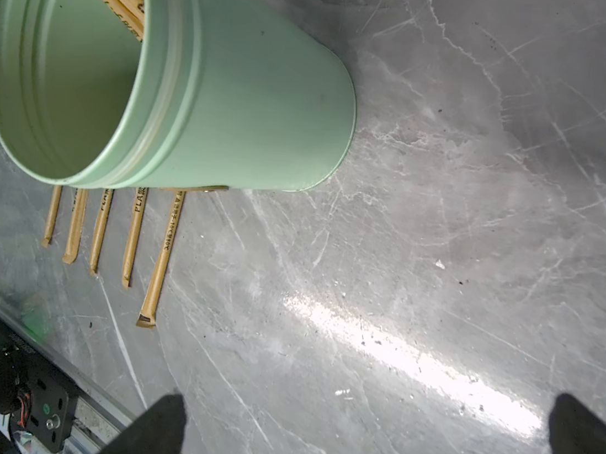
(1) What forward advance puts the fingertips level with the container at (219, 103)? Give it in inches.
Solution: 3.2
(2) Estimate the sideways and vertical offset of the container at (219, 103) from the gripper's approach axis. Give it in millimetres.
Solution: left by 53, then up by 56
